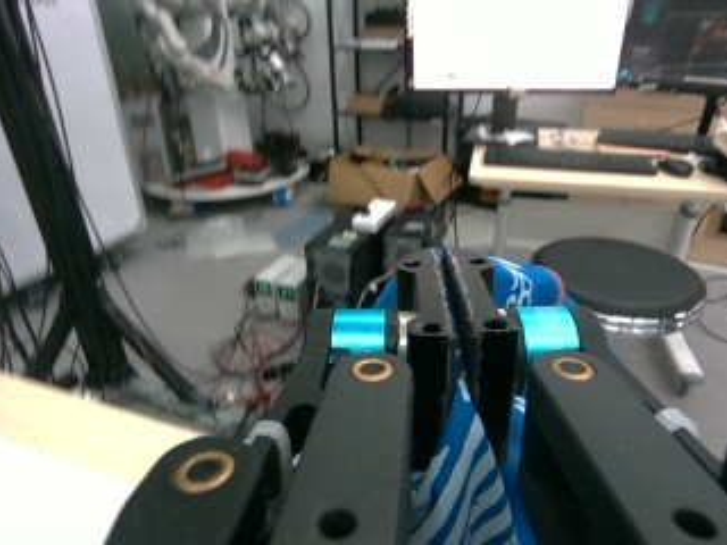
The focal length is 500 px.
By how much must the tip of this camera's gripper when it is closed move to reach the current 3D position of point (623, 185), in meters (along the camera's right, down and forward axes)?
(0.608, -0.216, 1.035)

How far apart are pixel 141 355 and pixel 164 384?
0.130m

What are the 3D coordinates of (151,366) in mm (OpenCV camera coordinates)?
(-609, 272, 1451)

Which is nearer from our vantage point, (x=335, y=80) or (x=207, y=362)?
(x=207, y=362)

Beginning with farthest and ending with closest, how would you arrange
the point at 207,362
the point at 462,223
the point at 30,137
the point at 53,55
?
the point at 462,223 → the point at 53,55 → the point at 207,362 → the point at 30,137

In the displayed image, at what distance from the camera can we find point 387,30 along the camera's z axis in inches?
108.15

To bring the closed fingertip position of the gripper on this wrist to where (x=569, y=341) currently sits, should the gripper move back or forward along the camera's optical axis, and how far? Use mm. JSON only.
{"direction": "back", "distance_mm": 30}

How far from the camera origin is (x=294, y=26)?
2.934 meters

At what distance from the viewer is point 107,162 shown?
2.046m

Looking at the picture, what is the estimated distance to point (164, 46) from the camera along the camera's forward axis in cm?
235.5

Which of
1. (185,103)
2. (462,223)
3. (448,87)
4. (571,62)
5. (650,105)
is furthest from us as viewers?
(185,103)

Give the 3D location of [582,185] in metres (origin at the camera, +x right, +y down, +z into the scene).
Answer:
(0.530, -0.211, 1.163)

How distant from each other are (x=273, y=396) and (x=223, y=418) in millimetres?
151

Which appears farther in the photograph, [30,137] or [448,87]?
[448,87]

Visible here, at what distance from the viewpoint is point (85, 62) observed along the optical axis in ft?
6.108

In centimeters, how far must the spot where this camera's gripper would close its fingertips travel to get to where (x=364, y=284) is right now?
154.7

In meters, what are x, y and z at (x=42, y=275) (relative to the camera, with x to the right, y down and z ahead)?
(-1.213, 0.013, 1.921)

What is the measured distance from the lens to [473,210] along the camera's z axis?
8.860 feet

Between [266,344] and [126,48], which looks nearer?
[266,344]

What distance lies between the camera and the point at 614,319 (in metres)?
0.813

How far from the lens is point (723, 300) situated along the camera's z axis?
5.994 ft

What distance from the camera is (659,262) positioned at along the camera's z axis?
0.941 meters

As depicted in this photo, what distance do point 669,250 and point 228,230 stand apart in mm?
1948

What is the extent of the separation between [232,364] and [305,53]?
7.057ft

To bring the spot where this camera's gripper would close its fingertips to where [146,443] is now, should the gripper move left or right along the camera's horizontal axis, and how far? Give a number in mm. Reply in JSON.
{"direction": "left", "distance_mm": 228}

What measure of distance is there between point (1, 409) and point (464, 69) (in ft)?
4.412

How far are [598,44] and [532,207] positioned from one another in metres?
0.542
